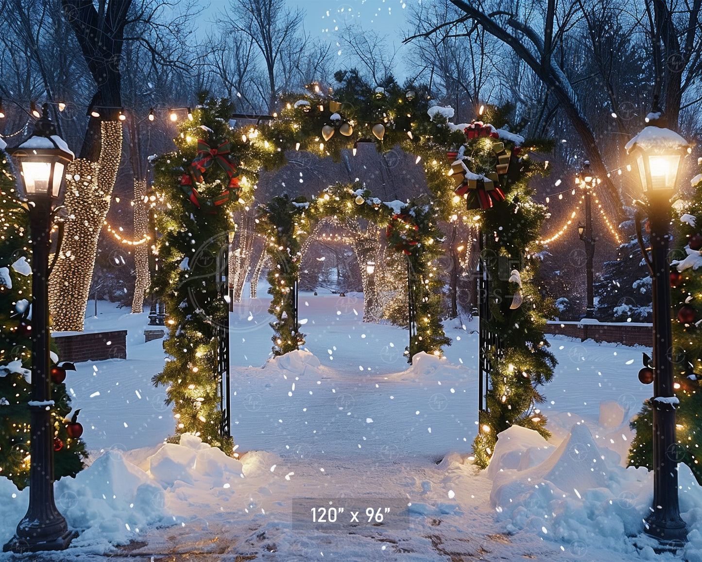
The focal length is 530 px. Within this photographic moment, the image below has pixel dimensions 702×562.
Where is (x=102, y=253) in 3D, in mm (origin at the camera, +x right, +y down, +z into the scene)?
(-16329, -1834, 34500)

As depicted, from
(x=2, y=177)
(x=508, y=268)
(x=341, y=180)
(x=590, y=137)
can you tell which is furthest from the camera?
(x=341, y=180)

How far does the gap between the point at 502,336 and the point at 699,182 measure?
2686 millimetres

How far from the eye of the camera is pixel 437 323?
14641mm

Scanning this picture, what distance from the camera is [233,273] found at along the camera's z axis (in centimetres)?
3391

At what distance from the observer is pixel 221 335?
272 inches

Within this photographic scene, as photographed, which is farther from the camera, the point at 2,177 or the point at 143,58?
the point at 143,58

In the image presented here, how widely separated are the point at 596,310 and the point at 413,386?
41.7 ft

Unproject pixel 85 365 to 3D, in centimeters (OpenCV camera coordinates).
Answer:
(-719, 228, 1421)

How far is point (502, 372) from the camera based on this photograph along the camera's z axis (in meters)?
6.58

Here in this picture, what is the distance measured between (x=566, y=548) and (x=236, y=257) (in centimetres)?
2902

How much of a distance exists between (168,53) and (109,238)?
22988mm

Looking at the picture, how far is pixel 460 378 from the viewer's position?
41.6 feet

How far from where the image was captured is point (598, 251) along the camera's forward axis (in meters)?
30.5

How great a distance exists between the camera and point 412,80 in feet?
26.2

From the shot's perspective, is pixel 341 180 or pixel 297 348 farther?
pixel 341 180

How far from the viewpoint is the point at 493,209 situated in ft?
22.2

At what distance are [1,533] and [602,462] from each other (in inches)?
207

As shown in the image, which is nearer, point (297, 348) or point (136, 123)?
point (297, 348)

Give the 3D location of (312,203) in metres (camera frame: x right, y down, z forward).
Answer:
(-1.06, -2.11, 14.40)

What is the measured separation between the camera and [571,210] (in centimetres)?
2780

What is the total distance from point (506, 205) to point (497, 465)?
124 inches

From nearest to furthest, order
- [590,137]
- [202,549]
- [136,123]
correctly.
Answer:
[202,549]
[590,137]
[136,123]
